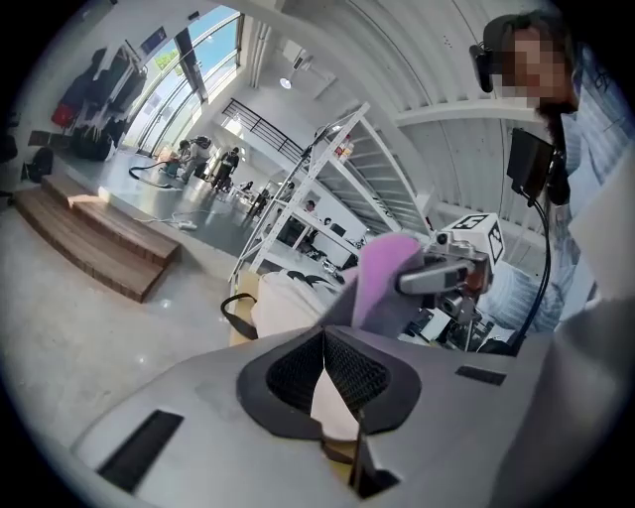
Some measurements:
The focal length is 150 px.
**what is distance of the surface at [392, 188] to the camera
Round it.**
1.6 metres

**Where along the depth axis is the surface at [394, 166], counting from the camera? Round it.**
1.2 metres

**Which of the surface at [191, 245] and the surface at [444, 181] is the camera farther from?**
The surface at [444, 181]

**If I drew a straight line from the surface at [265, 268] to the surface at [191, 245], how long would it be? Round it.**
0.8 metres

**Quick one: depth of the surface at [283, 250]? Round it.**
1.3 metres

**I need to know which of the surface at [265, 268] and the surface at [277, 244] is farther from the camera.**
The surface at [265, 268]

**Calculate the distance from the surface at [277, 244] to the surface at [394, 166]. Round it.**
1.3 metres

